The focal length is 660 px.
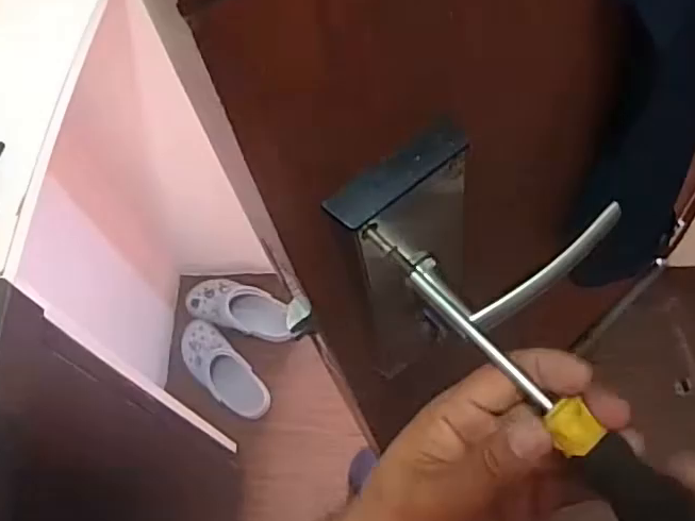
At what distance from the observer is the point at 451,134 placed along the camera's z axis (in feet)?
0.968

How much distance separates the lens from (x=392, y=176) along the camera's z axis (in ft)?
0.948

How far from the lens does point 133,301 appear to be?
1205 millimetres

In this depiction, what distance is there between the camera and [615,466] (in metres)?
0.228

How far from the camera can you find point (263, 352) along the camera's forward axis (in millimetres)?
1411

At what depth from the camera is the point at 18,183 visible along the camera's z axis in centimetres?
57.7

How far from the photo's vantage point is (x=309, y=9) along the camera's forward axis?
197 millimetres

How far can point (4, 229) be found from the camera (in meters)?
0.554
